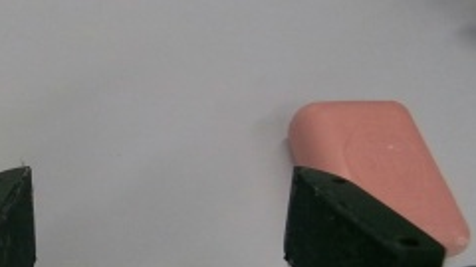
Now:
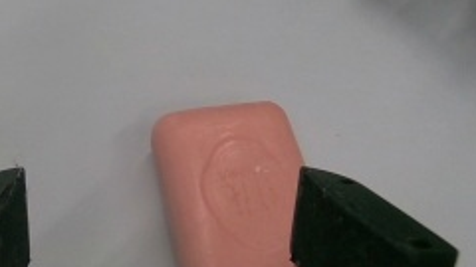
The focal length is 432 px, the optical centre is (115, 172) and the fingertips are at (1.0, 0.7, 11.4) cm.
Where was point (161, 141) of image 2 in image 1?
[306, 123]
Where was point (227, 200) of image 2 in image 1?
[367, 169]
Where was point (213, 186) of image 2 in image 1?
[355, 157]
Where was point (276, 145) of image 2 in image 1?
[403, 132]
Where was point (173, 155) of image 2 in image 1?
[318, 133]
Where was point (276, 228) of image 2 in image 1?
[409, 192]
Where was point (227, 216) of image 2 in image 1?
[368, 180]
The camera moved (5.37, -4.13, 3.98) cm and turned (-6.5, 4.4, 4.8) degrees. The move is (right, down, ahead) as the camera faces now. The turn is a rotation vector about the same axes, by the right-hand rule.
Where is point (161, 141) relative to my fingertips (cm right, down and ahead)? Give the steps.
Same point in image 1: (306, 123)
Lens distortion: small
Without the rotation = (306, 123) rotated by (6.5, -4.4, -4.8) degrees = (264, 60)
Parallax in x = 264 − 161 = 103 px
Pixels from centre = 264 − 115 = 149 px
Depth = (focal length × move right − pixels from centre × move ahead) ÷ parallax = (432 × 5.37 − 149 × 3.98) ÷ 103 = (2319.84 − 593.02) ÷ 103 = 1726.82 ÷ 103 = 16.8 cm
Right of the camera = (x − centre x) × depth ÷ focal length = (161 − 115) × 16.8 ÷ 432 = 1.8 cm
Down from the camera = (y − centre y) × depth ÷ focal length = (141 − 172) × 16.8 ÷ 432 = -1.2 cm
From the fingertips = (right, down, depth) − fingertips = (1.8, -1.2, 16.8) − (1.0, 0.7, 11.4) = (0.8, -1.9, 5.4) cm
Between the fingers? no
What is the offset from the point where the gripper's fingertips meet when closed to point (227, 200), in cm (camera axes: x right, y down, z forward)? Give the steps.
Same point in image 1: (367, 169)
Lens distortion: small
Without the rotation = (367, 169) rotated by (6.5, -4.4, -4.8) degrees = (323, 102)
Parallax in y = 102 − 200 = -98 px
Pixels from centre = 102 − 172 = -70 px
Depth = (focal length × move down − pixels from centre × move ahead) ÷ parallax = (432 × (-4.13) − (-70) × 3.98) ÷ (-98) = (-1784.16 − (-278.6)) ÷ (-98) = -1505.56 ÷ (-98) = 15.4 cm
Right of the camera = (x − centre x) × depth ÷ focal length = (227 − 115) × 15.4 ÷ 432 = 4.0 cm
Down from the camera = (y − centre y) × depth ÷ focal length = (200 − 172) × 15.4 ÷ 432 = 1.0 cm
From the fingertips = (right, down, depth) − fingertips = (4.0, 1.0, 15.4) − (1.0, 0.7, 11.4) = (3.0, 0.3, 4.0) cm
Between the fingers? no
